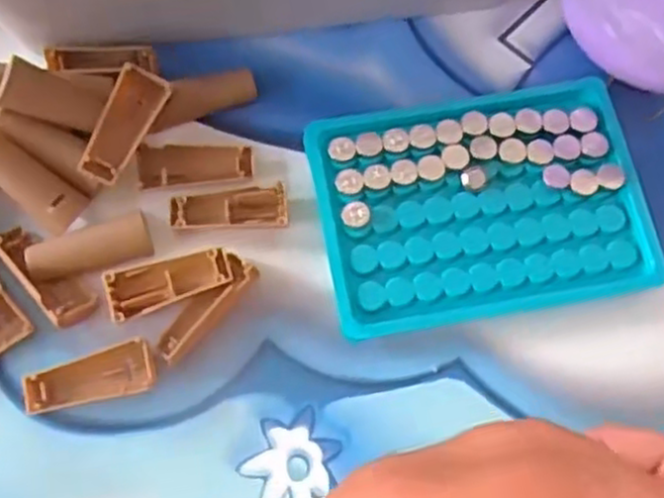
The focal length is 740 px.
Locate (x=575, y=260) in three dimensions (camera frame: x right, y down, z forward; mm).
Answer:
(99, 5, 307)

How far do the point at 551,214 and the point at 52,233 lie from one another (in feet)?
0.680

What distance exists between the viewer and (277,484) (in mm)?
284

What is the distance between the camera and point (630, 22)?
0.941 feet

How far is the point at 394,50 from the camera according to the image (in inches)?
13.64

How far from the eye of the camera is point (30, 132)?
0.306 meters

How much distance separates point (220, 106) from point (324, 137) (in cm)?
5.0

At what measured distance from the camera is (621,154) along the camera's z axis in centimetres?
31.8

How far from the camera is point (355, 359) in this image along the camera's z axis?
298 mm

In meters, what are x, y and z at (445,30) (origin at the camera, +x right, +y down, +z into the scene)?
(0.053, -0.103, 0.352)

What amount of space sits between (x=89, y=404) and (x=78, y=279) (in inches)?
2.00

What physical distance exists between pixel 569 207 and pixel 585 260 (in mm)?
24

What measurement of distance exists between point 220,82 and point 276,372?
0.128 metres

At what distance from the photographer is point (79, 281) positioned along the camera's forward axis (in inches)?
11.90

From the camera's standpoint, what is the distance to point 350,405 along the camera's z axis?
0.294 meters

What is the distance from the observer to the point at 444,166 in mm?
312

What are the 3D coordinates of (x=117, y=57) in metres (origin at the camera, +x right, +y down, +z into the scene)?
(-0.096, -0.086, 0.331)

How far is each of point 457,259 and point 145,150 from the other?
14.1 cm
